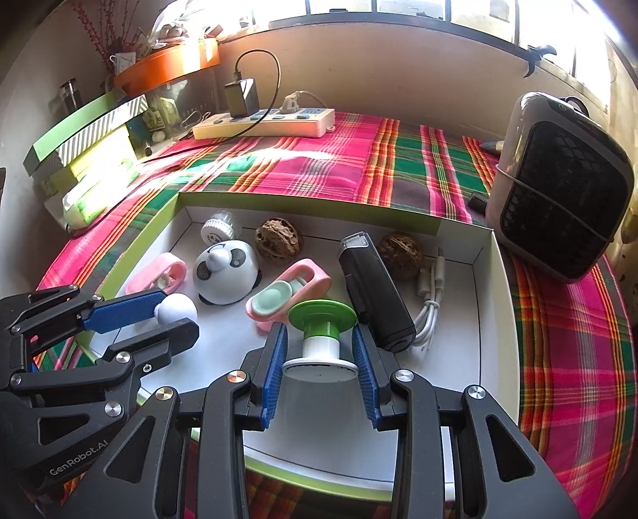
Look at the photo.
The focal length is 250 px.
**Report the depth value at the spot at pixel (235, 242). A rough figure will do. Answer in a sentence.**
The spot at pixel (235, 242) sits about 151 millimeters away.

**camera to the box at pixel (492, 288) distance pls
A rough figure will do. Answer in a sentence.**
It's about 116 millimeters away.

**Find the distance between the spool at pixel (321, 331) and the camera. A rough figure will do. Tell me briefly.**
About 106 millimeters.

